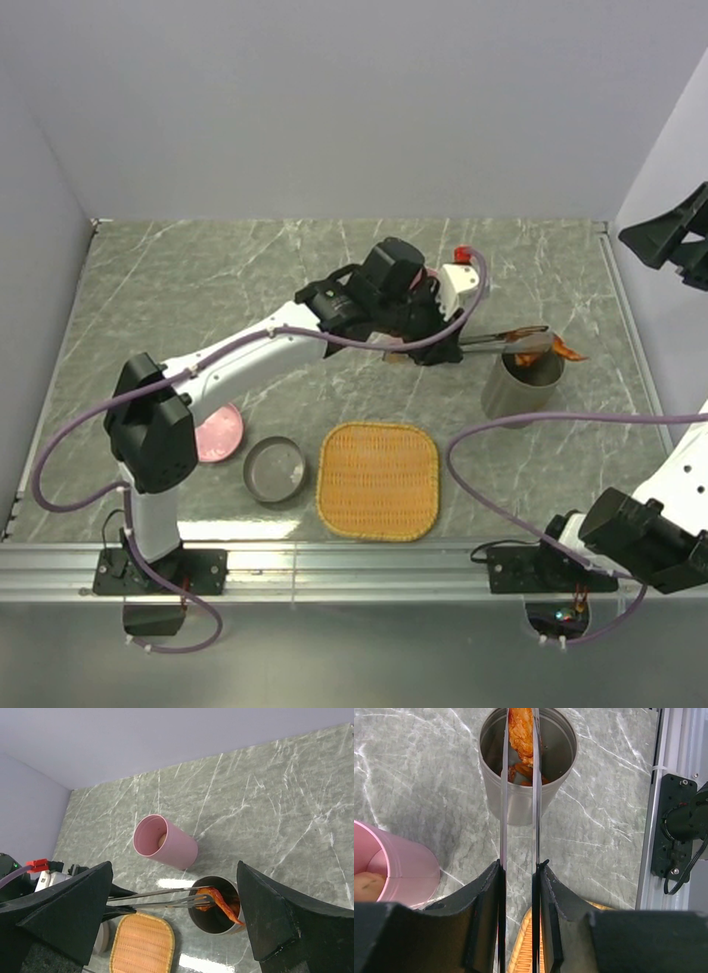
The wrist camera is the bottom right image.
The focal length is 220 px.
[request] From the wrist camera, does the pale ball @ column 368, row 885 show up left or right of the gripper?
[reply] I'd say left.
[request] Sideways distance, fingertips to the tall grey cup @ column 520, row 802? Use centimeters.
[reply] 0.7cm to the left, roughly.
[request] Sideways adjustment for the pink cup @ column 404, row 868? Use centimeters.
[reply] 11.8cm to the left, roughly.
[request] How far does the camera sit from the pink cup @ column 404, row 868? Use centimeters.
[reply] Around 21.0cm.
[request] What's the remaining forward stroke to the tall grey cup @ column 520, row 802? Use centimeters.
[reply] It's 11.0cm.
